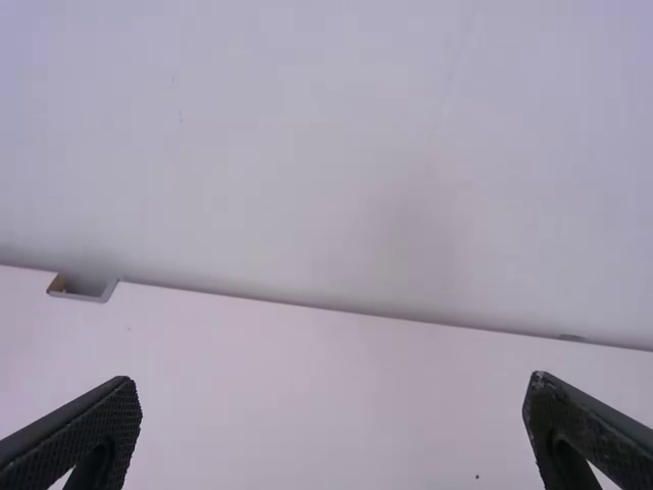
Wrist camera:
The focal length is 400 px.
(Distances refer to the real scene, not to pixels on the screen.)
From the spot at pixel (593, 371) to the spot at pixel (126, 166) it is 53.4 centimeters.
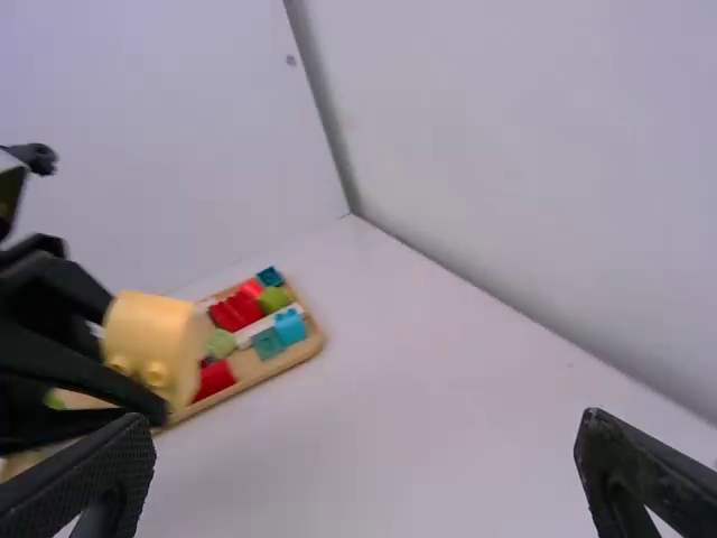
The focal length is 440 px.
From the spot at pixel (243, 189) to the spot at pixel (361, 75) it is 30.7 centimeters.
